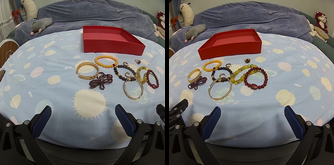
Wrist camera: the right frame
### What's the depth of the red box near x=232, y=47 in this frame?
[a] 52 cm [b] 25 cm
b

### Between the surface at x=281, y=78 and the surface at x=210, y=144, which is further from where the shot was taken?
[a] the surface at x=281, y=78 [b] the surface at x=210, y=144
a

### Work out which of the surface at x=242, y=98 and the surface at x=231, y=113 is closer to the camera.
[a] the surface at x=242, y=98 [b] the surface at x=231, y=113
b

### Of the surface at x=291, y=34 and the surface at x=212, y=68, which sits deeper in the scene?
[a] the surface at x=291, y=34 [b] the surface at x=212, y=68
a

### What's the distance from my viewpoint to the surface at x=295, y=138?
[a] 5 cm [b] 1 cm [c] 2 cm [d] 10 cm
d

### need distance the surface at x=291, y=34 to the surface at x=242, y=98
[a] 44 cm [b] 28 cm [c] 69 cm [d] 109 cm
d

